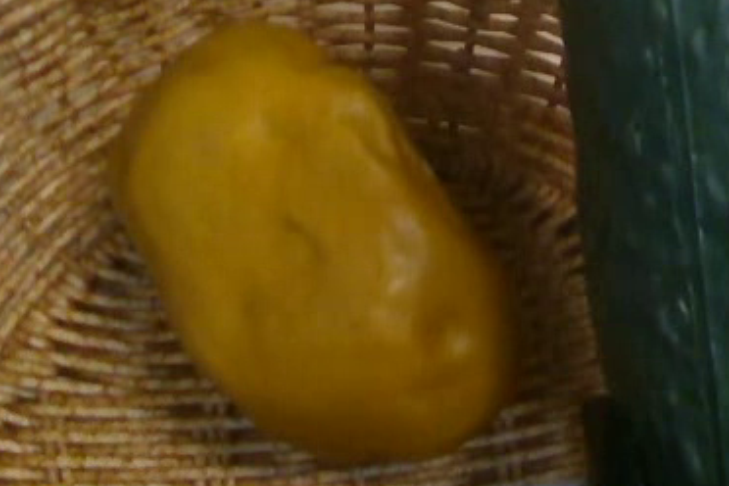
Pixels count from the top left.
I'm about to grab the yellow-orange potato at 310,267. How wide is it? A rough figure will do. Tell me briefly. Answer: Close to 0.05 m.
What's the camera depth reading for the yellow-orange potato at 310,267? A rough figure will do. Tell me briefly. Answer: Somewhere near 0.21 m.
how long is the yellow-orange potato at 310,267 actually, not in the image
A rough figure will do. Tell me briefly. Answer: It comes to about 0.09 m.
